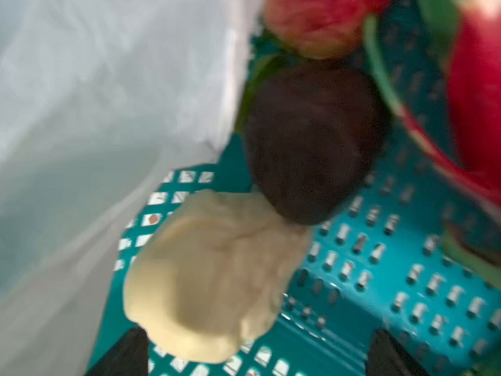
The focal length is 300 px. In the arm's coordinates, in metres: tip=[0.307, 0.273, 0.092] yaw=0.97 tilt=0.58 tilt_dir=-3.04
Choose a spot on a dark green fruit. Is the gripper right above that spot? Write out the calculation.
Dark green fruit: at (316, 128)
Going straight down, the gripper lands at: (281, 307)
Offset right in the picture ≈ 0.016 m
Offset up in the picture ≈ 0.065 m
Picture right, in the arm's axes = (cos(yaw), sin(yaw)) = (cos(0.97), sin(0.97)) = (0.565, 0.825)
Picture up, in the arm's axes = (-sin(yaw), cos(yaw)) = (-0.825, 0.565)
Move = offset right × picture right + offset up × picture up = 0.016 × (0.565, 0.825) + 0.065 × (-0.825, 0.565) = (-0.045, 0.050) m
Goal = tip + move = (0.307, 0.273) + (-0.045, 0.050) = (0.262, 0.323) m
Distance to move = √((-0.045)² + 0.050²) = 0.067 m
Lined up (within 0.02 m)? 0.067 ≥ 0.02, so no
